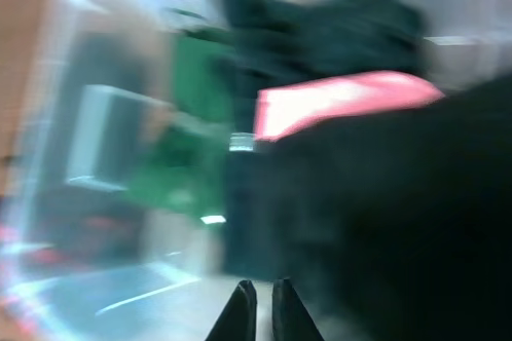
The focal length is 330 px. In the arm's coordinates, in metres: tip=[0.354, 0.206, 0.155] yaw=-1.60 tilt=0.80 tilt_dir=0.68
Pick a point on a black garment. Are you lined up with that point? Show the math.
Black garment: at (428, 210)
Where the gripper would land if lowered straight down: (367, 273)
Offset right in the picture ≈ 0.030 m
Offset up in the picture ≈ 0.032 m
Picture right, in the arm's axes = (cos(yaw), sin(yaw)) = (cos(-1.60), sin(-1.60)) = (-0.029, -1.000)
Picture up, in the arm's axes = (-sin(yaw), cos(yaw)) = (1.000, -0.029)
Move = offset right × picture right + offset up × picture up = 0.030 × (-0.029, -1.000) + 0.032 × (1.000, -0.029) = (0.031, -0.031) m
Goal = tip + move = (0.354, 0.206) + (0.031, -0.031) = (0.385, 0.175) m
Distance to move = √(0.031² + (-0.031)²) = 0.044 m
Lined up (within 0.02 m)? 0.044 ≥ 0.02, so no
